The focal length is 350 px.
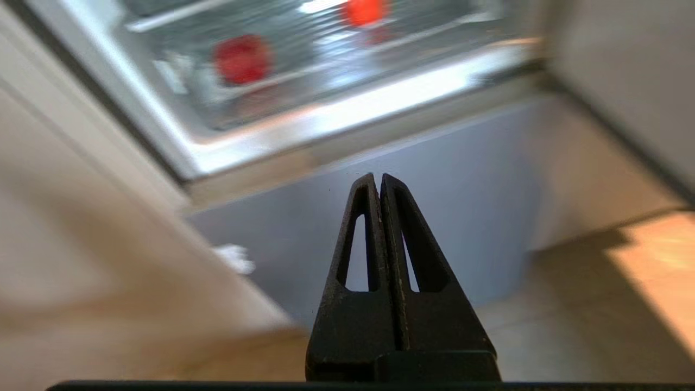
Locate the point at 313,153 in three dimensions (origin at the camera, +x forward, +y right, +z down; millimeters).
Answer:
(524, -52, -61)

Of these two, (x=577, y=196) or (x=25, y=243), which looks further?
(x=577, y=196)

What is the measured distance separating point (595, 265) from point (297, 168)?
106.0cm

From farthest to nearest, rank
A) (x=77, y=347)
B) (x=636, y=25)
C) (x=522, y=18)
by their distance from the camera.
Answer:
(x=77, y=347) > (x=522, y=18) > (x=636, y=25)

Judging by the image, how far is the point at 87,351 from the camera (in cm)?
87.9

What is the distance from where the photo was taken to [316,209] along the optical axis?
56.3 centimetres

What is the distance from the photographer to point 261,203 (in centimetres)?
52.5

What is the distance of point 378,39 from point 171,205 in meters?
0.43

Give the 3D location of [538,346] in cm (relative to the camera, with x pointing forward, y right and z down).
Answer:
(99.2, 53.9, 42.9)

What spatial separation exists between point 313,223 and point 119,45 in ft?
1.15

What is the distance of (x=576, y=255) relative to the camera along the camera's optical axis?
3.708 ft

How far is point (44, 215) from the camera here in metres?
0.55

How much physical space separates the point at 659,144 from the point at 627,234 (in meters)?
1.03

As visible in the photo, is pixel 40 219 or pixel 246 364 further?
pixel 246 364

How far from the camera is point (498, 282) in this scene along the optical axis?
0.95 meters

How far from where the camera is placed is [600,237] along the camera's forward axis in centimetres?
114.9

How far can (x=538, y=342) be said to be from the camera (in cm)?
100.0

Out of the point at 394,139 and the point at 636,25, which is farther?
the point at 394,139

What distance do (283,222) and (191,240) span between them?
0.753ft

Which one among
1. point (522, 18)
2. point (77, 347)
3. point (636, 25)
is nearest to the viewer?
point (636, 25)

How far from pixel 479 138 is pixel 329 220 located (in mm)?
267

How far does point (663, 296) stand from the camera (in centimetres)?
100.1

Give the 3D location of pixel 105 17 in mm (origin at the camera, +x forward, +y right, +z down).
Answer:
(375, -258, -188)
